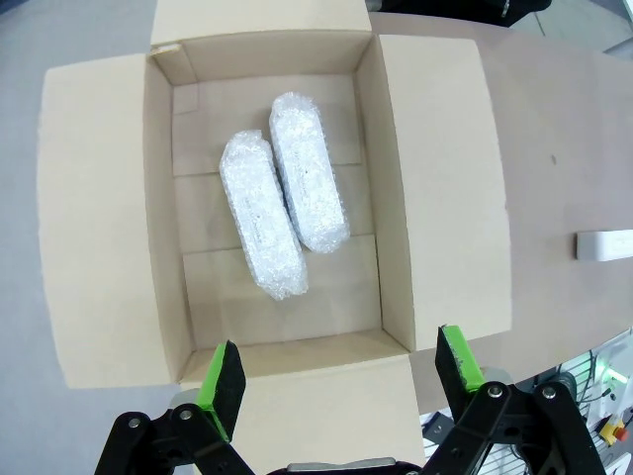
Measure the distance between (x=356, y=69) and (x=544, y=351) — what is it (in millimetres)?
536

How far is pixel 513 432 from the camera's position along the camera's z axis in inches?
3.32

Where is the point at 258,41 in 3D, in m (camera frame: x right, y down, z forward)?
(-0.062, -0.216, 0.342)

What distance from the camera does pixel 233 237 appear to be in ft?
1.413

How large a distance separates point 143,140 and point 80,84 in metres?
0.101

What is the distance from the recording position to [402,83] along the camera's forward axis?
0.343 m

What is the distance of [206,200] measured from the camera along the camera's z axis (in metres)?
0.425

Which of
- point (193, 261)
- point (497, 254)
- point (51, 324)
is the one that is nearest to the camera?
point (51, 324)

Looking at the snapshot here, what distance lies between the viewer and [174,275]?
1.267 ft

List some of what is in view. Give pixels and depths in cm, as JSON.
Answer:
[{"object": "cardboard box", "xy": [158, 218], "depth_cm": 35.2}]

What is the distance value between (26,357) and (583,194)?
0.973 m

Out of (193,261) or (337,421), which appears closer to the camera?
(337,421)

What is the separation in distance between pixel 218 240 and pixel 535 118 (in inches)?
20.69

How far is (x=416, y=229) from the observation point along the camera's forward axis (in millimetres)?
352

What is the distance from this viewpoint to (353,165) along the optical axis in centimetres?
44.6

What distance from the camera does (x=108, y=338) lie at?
12.02 inches

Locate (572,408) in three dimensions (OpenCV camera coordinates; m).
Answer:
(0.073, 0.047, 0.075)
